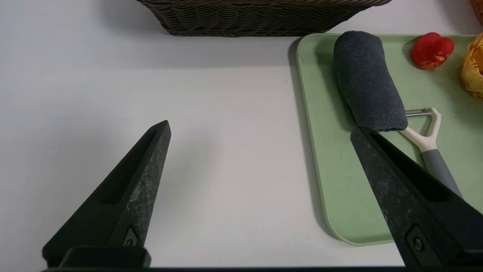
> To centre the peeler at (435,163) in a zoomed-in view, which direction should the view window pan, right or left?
right
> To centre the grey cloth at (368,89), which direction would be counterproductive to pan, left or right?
left
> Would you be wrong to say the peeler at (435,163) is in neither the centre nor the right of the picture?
yes
